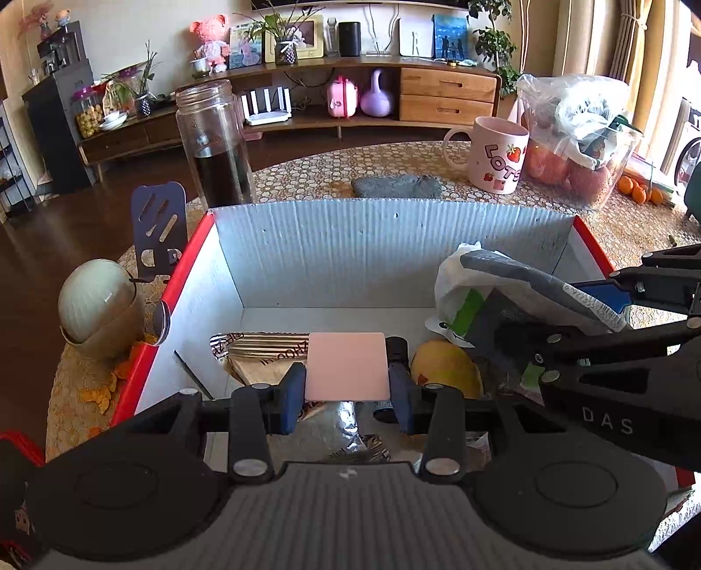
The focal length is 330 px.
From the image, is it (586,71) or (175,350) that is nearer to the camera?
(175,350)

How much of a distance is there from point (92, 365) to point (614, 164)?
0.733 meters

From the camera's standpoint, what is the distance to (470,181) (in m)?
0.438

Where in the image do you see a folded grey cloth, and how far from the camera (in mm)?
[396,186], 409 mm

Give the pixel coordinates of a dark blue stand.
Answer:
(158, 228)

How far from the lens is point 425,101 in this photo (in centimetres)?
139.6

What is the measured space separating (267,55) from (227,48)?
0.257 m

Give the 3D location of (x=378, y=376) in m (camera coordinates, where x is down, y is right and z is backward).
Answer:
(0.038, 0.014, -0.145)

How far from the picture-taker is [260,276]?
260mm

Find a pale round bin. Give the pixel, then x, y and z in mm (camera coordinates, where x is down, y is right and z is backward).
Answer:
(94, 307), at (12, -207, -211)

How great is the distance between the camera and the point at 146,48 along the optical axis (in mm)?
1305

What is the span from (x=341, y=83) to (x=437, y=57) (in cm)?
60.2

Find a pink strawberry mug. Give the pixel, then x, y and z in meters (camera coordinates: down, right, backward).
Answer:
[495, 155], at (-0.181, 0.197, -0.376)

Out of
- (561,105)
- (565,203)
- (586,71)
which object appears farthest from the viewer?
(586,71)

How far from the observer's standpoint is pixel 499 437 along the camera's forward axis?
0.071m

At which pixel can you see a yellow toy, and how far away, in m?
(444,366), 0.197 m

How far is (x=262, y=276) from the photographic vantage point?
0.853 ft

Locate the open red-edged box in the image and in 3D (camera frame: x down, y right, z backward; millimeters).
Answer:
(394, 246), at (-33, 35, -234)

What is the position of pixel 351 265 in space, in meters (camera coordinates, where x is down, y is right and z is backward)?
(-0.021, 0.004, -0.249)

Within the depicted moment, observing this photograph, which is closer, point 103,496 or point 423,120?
point 103,496

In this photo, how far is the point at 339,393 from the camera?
0.138 m

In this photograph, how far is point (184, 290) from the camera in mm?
177

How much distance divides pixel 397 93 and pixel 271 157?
2.399 ft
